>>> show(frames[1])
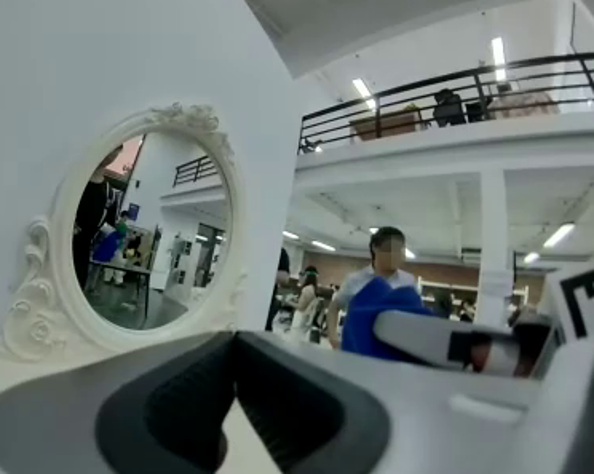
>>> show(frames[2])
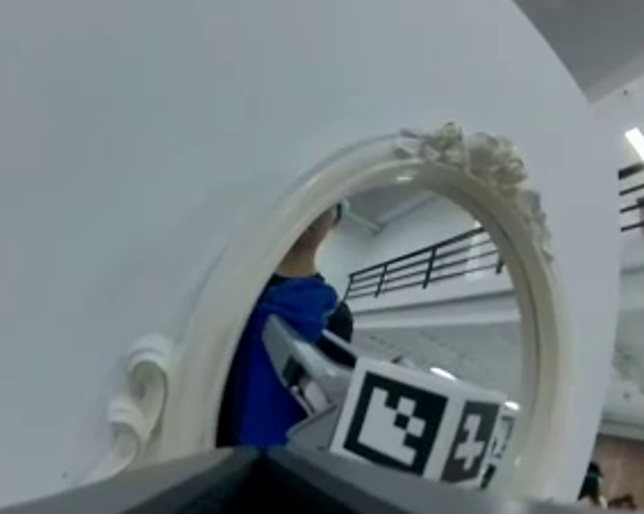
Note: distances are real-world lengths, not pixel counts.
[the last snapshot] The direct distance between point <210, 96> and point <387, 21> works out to 35.6cm.
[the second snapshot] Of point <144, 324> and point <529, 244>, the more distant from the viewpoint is point <529, 244>.
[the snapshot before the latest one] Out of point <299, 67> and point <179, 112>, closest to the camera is point <179, 112>.
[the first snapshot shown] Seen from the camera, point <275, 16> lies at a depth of 348.2cm.
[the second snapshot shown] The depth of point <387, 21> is 52.5cm.
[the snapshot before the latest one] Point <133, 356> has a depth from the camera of 7.1cm.
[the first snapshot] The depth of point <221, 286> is 71.8cm.
